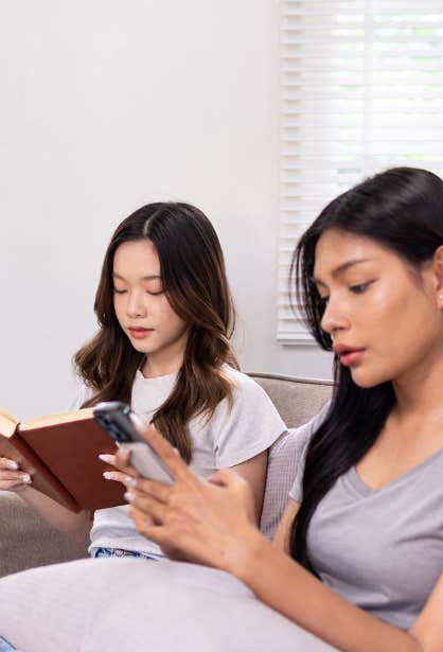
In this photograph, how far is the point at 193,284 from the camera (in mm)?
2083

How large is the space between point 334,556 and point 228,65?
66.7 inches

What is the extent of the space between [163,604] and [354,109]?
6.08 feet

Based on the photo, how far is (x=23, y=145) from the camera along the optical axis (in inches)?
119

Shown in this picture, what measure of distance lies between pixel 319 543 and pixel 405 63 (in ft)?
5.39

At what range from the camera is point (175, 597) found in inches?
49.9

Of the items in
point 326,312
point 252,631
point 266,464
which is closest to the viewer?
point 252,631

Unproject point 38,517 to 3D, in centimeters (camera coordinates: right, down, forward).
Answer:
(-35, 37, 241)

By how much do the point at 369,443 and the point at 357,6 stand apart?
1.57 metres

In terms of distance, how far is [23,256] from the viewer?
302 centimetres

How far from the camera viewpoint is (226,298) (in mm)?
2138

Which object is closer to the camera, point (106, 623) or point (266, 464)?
point (106, 623)

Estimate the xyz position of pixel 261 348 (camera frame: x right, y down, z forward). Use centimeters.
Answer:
(9, 5, 295)

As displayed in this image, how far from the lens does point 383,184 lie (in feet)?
4.91

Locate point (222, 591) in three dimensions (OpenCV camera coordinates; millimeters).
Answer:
(0, 284, 1321)

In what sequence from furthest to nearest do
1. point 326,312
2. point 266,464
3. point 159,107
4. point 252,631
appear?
point 159,107 → point 266,464 → point 326,312 → point 252,631

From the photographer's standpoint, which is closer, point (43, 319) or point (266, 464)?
point (266, 464)

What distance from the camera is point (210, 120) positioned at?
2.95 metres

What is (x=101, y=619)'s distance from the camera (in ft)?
4.26

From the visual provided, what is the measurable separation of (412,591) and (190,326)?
0.80m

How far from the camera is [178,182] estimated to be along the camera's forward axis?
2970 mm

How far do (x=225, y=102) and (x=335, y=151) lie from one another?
0.92 ft

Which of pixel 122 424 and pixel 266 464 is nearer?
pixel 122 424
